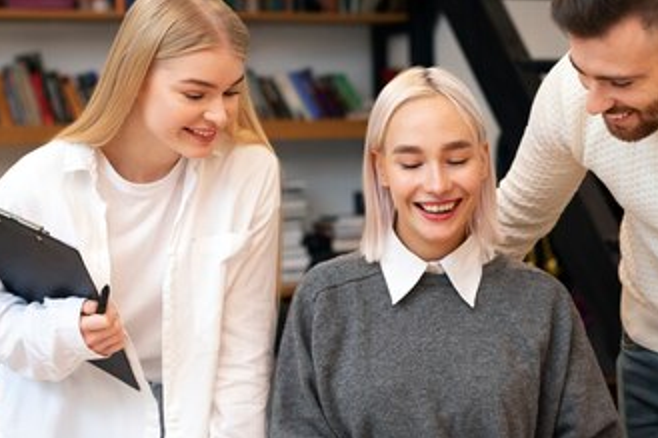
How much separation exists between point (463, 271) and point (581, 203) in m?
1.94

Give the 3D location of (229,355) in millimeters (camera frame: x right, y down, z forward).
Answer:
(-152, 208, 2534)

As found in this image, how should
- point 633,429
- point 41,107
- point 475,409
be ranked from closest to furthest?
point 475,409 → point 633,429 → point 41,107

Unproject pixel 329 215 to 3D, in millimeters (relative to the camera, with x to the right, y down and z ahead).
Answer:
(0, -17, 7154)

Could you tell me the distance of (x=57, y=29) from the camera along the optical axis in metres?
6.77

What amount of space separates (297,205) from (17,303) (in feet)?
14.1

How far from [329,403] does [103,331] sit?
1.12ft

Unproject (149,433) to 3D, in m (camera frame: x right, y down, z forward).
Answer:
(-0.28, 0.33, 2.55)

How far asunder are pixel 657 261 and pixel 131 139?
34.3 inches

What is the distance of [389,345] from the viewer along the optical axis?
7.53 feet

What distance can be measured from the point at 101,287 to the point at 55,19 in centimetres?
416

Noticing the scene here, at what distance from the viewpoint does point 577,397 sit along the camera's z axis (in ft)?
7.56

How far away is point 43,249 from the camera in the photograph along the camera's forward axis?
236cm

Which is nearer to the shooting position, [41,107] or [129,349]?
[129,349]

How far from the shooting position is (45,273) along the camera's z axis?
2444 millimetres

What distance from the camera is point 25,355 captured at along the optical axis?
2463mm

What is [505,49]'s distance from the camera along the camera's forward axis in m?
4.70

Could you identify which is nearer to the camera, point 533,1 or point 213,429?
point 213,429

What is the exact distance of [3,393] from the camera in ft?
8.60

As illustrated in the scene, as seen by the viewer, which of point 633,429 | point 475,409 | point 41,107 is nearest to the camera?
point 475,409

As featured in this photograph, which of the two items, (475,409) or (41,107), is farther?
(41,107)

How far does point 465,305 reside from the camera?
2.31 metres

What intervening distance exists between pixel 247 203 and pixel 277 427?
1.35ft
